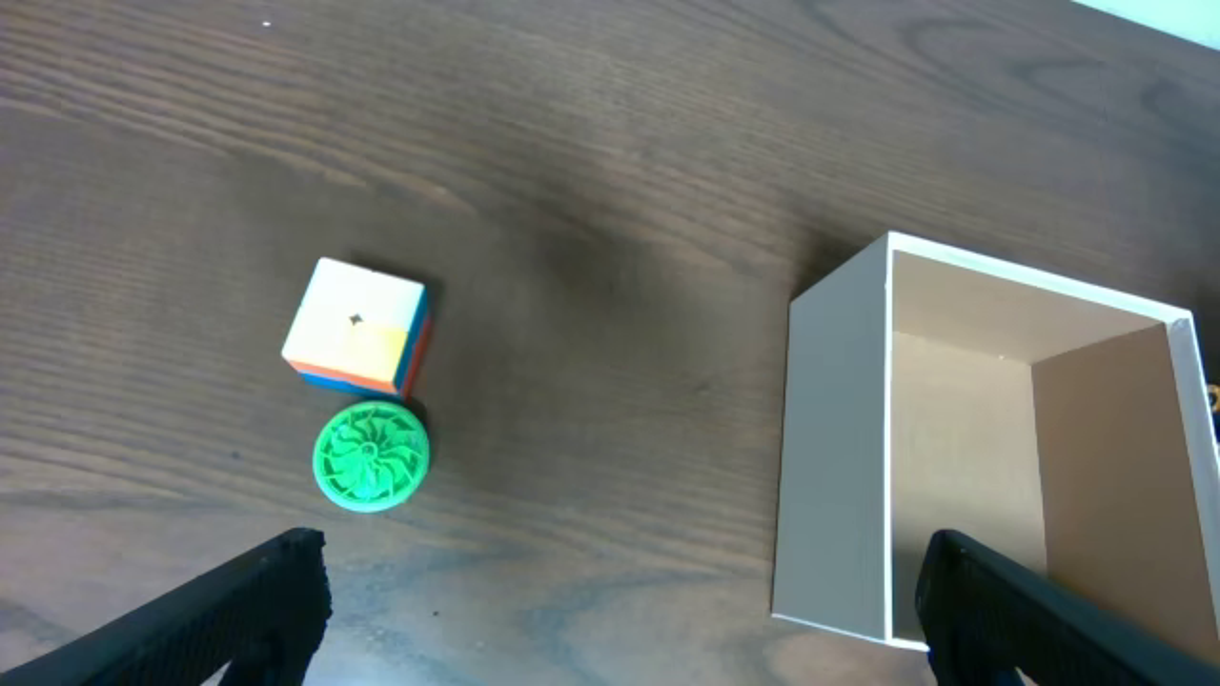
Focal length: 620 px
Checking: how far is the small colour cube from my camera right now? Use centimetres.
27.6 cm

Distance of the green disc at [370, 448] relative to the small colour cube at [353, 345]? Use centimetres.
5.0 cm

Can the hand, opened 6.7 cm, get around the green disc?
yep

